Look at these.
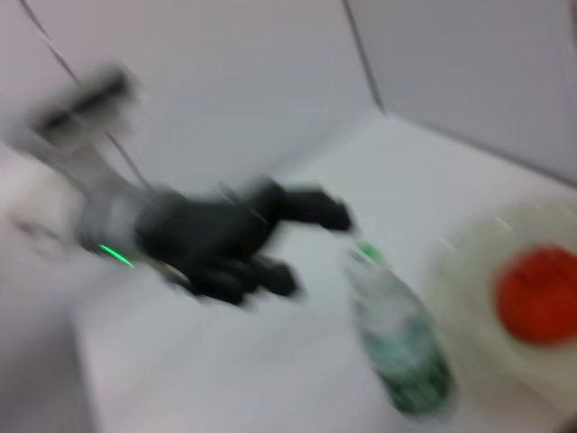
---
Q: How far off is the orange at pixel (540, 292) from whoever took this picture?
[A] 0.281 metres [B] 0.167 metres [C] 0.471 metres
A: [C] 0.471 metres
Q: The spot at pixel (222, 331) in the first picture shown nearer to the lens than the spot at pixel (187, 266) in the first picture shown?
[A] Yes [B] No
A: [B] No
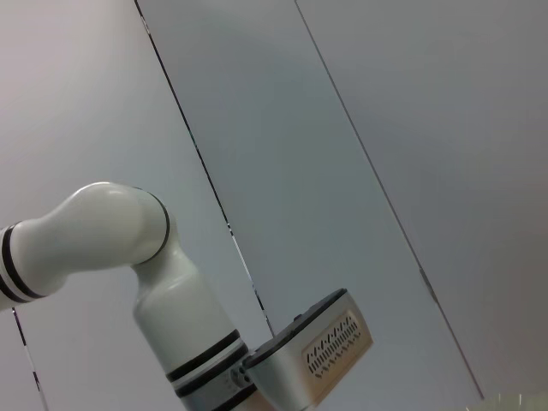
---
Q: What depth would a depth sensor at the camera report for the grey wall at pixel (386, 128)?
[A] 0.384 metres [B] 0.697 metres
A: [B] 0.697 metres
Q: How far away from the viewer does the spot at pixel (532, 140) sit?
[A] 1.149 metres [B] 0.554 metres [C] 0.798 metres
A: [B] 0.554 metres
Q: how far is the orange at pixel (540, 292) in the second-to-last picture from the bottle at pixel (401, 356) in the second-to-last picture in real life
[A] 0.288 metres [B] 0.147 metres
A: [B] 0.147 metres
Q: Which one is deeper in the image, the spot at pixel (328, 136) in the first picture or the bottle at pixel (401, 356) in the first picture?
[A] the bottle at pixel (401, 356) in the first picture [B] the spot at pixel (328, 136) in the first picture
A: [B] the spot at pixel (328, 136) in the first picture
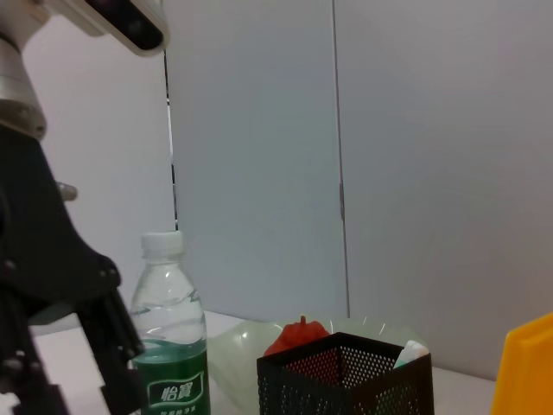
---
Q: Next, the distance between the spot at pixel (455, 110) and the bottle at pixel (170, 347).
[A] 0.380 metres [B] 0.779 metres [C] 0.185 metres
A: [A] 0.380 metres
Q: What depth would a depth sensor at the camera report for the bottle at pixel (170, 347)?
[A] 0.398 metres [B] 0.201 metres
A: [A] 0.398 metres
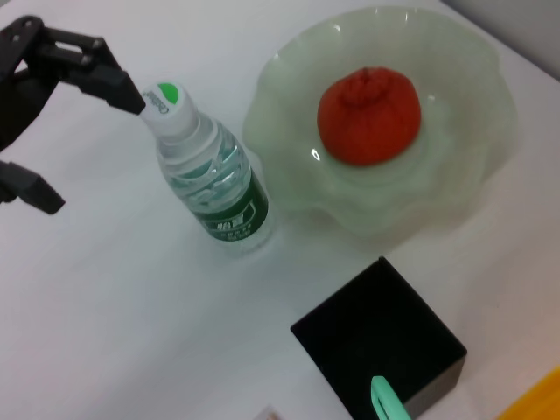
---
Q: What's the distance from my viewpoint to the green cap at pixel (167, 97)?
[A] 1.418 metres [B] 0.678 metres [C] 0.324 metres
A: [C] 0.324 metres
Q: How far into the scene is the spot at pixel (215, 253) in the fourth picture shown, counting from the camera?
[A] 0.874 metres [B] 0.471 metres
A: [B] 0.471 metres
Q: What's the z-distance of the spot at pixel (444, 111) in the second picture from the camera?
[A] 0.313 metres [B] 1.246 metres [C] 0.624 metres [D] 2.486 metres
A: [C] 0.624 metres
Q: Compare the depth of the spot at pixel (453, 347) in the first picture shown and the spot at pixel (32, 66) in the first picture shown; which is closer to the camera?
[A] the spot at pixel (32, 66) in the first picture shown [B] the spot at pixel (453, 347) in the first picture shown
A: [B] the spot at pixel (453, 347) in the first picture shown
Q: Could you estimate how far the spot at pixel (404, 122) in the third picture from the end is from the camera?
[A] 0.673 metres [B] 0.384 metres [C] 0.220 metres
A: [A] 0.673 metres
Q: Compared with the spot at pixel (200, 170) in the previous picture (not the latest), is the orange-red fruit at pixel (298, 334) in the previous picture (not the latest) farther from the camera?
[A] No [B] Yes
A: [A] No
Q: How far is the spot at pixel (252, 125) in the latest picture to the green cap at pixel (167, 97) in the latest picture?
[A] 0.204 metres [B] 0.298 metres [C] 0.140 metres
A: [C] 0.140 metres
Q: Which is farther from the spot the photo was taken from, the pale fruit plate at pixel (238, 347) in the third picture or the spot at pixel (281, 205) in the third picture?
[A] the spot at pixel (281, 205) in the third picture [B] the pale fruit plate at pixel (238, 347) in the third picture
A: [A] the spot at pixel (281, 205) in the third picture
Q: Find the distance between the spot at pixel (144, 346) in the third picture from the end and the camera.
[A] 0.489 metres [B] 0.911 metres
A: [B] 0.911 metres
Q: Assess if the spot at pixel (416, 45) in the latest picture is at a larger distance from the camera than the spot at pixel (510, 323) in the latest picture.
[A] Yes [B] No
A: [A] Yes
